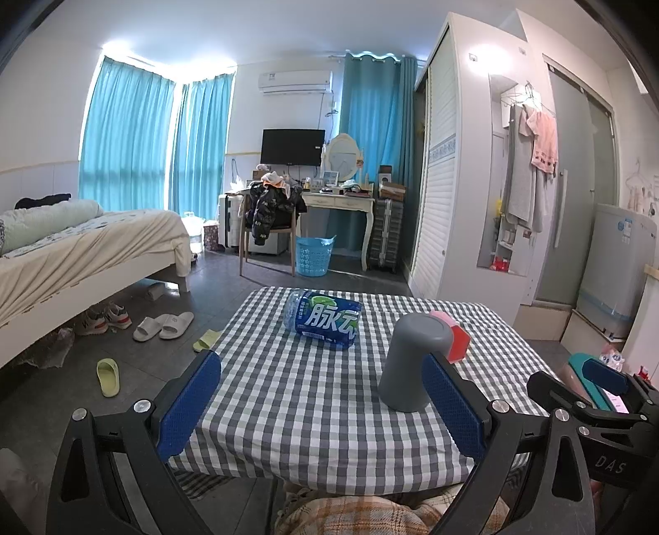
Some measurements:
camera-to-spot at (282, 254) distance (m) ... 2.8
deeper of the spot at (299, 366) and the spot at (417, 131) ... spot at (417, 131)
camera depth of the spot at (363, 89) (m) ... 2.4
